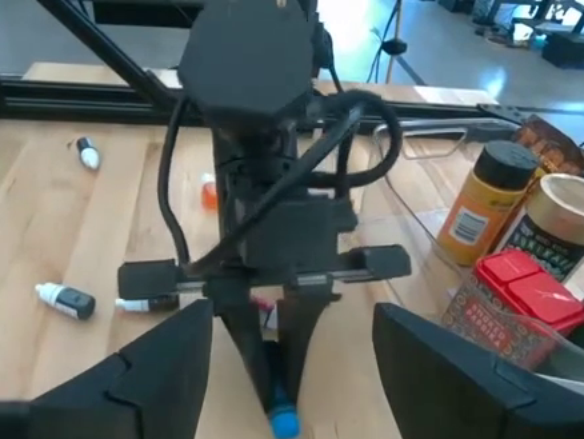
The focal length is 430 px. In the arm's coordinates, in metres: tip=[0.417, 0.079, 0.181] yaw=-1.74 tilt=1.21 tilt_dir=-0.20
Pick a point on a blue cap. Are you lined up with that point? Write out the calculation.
Blue cap: pixel (283, 424)
Going straight down, the gripper lands: below the picture
Offset right in the picture ~ 0.016 m
Offset up in the picture ~ 0.049 m
Picture right, in the arm's axes = (cos(yaw), sin(yaw)) = (cos(-1.74), sin(-1.74)) = (-0.168, -0.986)
Picture up, in the arm's axes = (-sin(yaw), cos(yaw)) = (0.986, -0.168)
Move = offset right * picture right + offset up * picture up = 0.016 * (-0.168, -0.986) + 0.049 * (0.986, -0.168) = (0.046, -0.024) m
New position = tip + move = (0.417, 0.079) + (0.046, -0.024) = (0.463, 0.055) m
Length of the move = sqrt(0.046**2 + (-0.024)**2) = 0.052 m
Lined up (within 0.02 m)? 0.052 >= 0.02, so no
